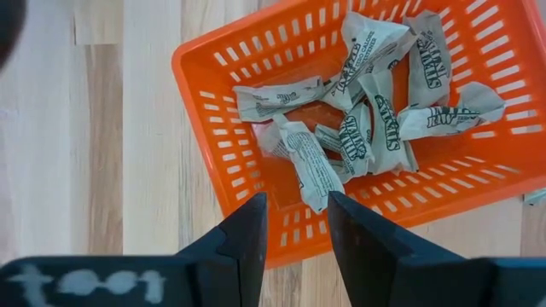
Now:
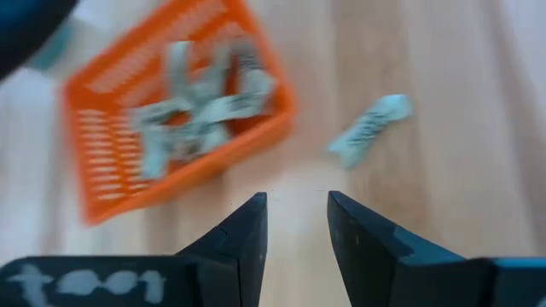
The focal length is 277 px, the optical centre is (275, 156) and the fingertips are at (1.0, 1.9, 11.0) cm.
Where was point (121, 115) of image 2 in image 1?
[231, 96]
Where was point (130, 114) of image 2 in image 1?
[239, 96]
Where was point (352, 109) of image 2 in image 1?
out of view
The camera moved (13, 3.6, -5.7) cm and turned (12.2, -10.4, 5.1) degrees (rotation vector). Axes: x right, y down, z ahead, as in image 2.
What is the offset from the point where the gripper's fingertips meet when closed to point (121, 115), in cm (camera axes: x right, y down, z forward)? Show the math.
Match in image 1: (231, 96)
Lens distortion: small
With the camera's turn undone = (231, 96) rotated by (-12.2, 10.4, -5.1) degrees = (280, 158)
Disparity in x = 280 − 121 = 159 px
Pixels from centre = 280 − 275 = 5 px
Depth = (focal length × move right − pixels from centre × move ahead) / disparity = (277 × 13 − 5 × (-5.7)) / 159 = (3601 − (-28.5)) / 159 = 3629.5 / 159 = 22.8 cm
Right of the camera = (x − centre x) × depth / focal length = (121 − 275) × 22.8 / 277 = -12.7 cm
Down from the camera = (y − centre y) × depth / focal length = (115 − 156) × 22.8 / 277 = -3.4 cm
From the fingertips = (right, down, depth) − fingertips = (-12.7, -3.4, 22.8) − (1.0, 1.9, 11.0) = (-13.7, -5.3, 11.8) cm
Would closing now pinch that exact spot? no
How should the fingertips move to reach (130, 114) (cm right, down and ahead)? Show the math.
Match in image 1: (239, 96)
Lens distortion: small
With the camera's turn undone = (239, 96) rotated by (-12.2, 10.4, -5.1) degrees = (287, 157)
Disparity in x = 287 − 130 = 157 px
Pixels from centre = 287 − 275 = 12 px
Depth = (focal length × move right − pixels from centre × move ahead) / disparity = (277 × 13 − 12 × (-5.7)) / 157 = (3601 − (-68.4)) / 157 = 3669.4 / 157 = 23.4 cm
Right of the camera = (x − centre x) × depth / focal length = (130 − 275) × 23.4 / 277 = -12.2 cm
Down from the camera = (y − centre y) × depth / focal length = (114 − 156) × 23.4 / 277 = -3.5 cm
From the fingertips = (right, down, depth) − fingertips = (-12.2, -3.5, 23.4) − (1.0, 1.9, 11.0) = (-13.2, -5.4, 12.4) cm
Would closing now pinch that exact spot? no
